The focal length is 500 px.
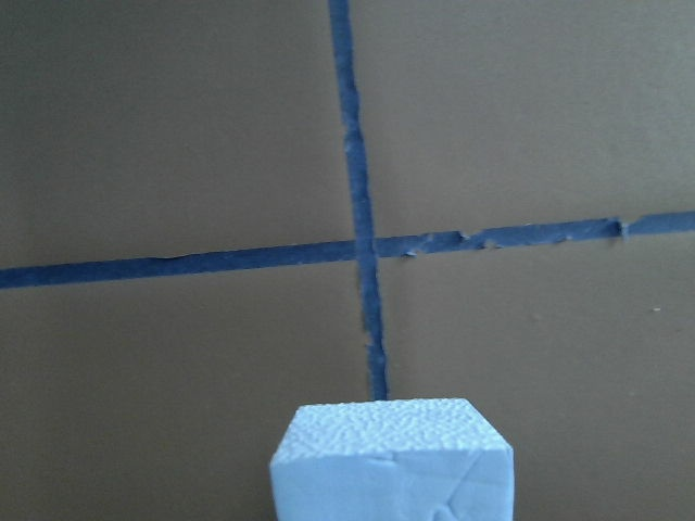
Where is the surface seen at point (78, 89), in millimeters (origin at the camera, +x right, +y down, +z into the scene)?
(-133, -84, 247)

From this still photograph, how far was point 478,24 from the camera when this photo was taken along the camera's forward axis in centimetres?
24.6

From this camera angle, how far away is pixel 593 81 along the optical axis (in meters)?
0.247

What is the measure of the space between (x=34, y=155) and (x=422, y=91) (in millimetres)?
194

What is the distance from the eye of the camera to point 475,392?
0.249 metres

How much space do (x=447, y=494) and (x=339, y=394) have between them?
15.4 cm

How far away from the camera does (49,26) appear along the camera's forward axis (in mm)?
246

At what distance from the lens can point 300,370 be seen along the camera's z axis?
0.816 feet

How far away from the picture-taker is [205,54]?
0.247 metres

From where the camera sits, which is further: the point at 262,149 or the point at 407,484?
the point at 262,149

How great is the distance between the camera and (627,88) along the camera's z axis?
0.247 m

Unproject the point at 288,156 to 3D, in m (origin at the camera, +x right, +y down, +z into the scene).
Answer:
(-0.030, -0.050, 0.247)

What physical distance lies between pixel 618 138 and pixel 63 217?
27.7cm

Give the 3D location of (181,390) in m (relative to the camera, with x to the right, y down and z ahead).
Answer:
(-0.083, 0.065, 0.249)

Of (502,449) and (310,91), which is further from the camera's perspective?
(310,91)

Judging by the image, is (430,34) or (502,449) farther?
(430,34)

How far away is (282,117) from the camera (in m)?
0.247

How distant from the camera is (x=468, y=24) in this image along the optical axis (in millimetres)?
246

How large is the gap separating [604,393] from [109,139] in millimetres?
275

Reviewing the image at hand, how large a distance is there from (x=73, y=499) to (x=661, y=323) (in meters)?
0.306

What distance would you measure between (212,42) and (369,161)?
97 mm
